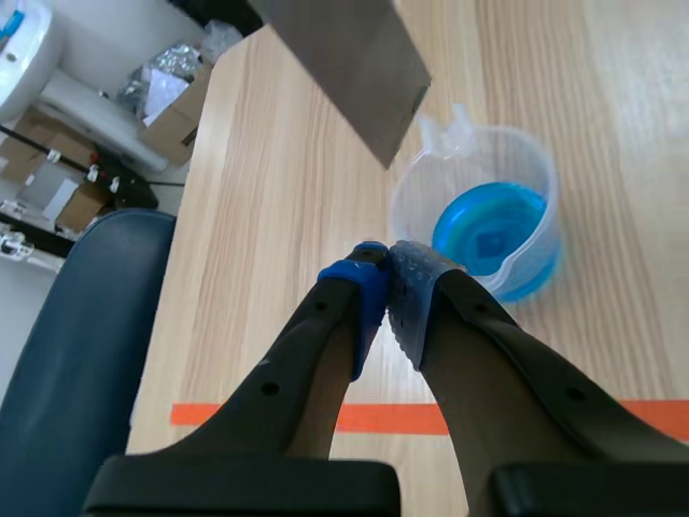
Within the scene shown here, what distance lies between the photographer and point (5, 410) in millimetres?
463

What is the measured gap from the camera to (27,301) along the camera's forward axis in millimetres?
1906

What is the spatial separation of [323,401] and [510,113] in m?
0.33

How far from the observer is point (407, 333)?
117mm

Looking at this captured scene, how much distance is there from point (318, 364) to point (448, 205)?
0.24 m

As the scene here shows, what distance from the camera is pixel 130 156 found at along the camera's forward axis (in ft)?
7.56

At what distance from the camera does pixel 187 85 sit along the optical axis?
2.01 metres

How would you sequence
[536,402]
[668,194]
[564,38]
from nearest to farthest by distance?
[536,402] < [668,194] < [564,38]

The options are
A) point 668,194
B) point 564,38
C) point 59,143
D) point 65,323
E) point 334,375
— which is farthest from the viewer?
point 59,143

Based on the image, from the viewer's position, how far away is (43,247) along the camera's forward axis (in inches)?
74.74

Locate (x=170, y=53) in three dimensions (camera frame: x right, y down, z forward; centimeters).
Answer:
(-91.4, -109.7, 215.9)

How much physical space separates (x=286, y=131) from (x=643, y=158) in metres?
0.35

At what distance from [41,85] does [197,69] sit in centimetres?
65.9

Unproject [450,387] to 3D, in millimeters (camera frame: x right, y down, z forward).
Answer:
(24, 28, 97)

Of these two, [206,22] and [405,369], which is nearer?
[405,369]

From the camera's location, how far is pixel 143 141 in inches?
84.44

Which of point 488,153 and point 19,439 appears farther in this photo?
point 19,439

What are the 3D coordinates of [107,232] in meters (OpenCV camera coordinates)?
(-0.314, -0.045, 0.548)

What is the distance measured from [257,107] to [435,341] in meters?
0.52

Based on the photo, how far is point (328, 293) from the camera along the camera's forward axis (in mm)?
96

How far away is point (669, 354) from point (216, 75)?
66.2 cm

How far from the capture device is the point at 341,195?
407mm

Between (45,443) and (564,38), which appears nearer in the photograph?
(564,38)
